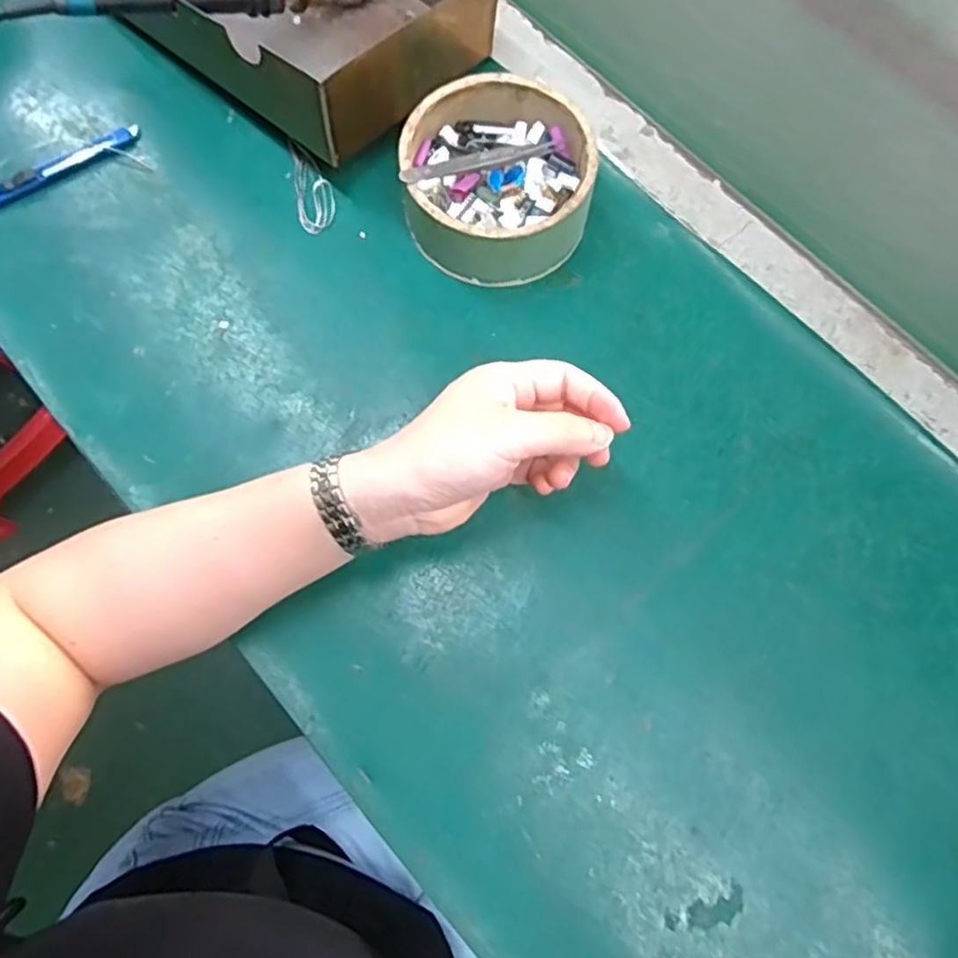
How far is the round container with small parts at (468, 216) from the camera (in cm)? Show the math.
Opposite edges: (498, 73), (498, 287)
Real span ≈ 13.9 cm
Span in pixels = 287 - 73 = 214 px
Focal length ≈ 670 px
Distance = focal length × real span / span in pixels = 670 × 13.9 / 214 = 43.5 cm
